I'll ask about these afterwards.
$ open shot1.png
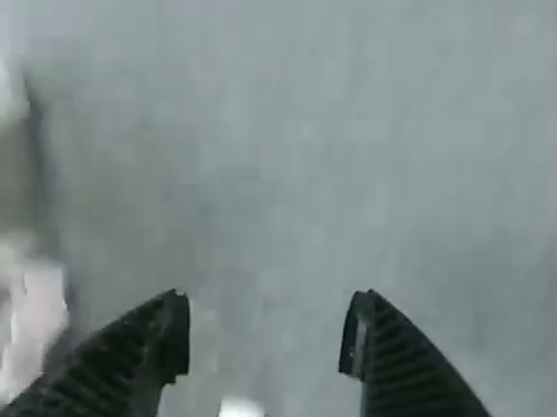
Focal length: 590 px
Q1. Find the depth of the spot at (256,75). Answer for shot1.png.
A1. The spot at (256,75) sits about 10.7 inches away.

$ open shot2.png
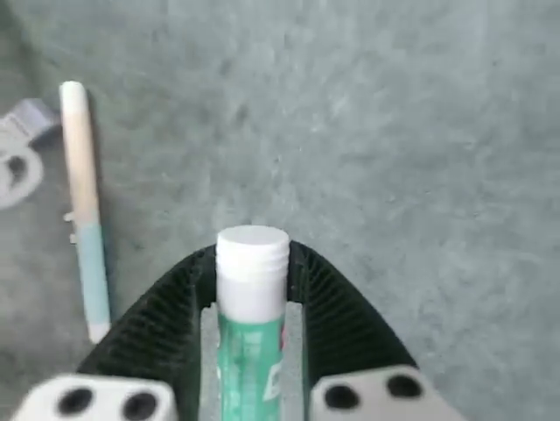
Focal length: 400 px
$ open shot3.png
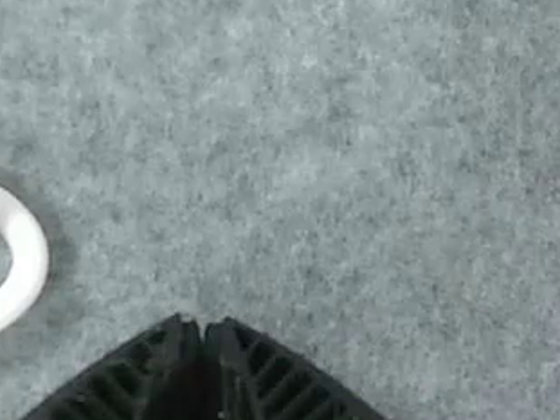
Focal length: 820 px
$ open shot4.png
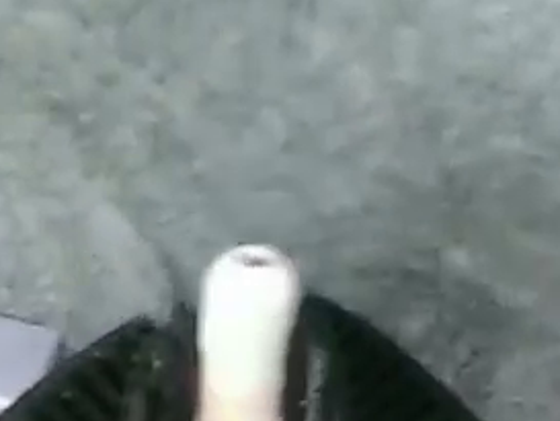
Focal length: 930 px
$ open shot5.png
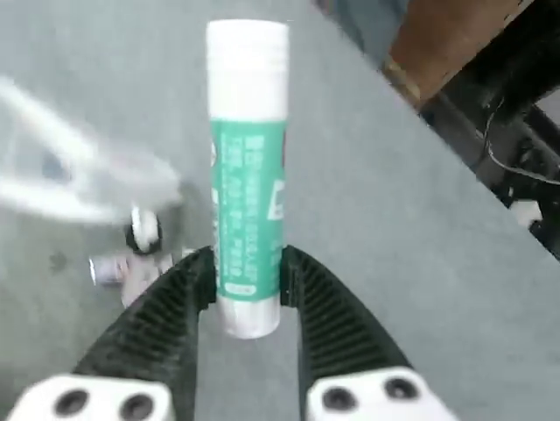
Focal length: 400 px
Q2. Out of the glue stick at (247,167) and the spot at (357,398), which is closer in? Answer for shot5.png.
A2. The spot at (357,398) is nearer the lens.

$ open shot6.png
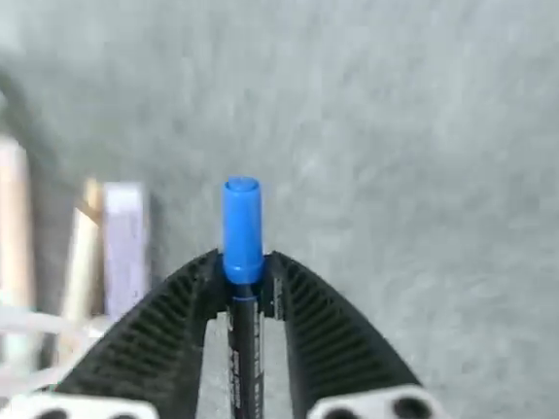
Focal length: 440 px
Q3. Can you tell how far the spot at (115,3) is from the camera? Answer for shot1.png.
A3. Maybe 10.5 inches.

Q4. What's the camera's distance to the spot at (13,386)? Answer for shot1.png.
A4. It's roughly 9.7 inches from the lens.

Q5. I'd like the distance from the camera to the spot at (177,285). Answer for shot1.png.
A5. About 10.5 inches.

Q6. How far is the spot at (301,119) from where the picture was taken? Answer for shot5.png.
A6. Looks like 16.6 inches.

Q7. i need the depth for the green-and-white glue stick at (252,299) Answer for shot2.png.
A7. 4.7 inches or so.

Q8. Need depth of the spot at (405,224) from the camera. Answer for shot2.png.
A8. 8.4 inches or so.

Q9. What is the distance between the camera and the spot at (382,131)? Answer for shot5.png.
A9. About 17.5 inches.

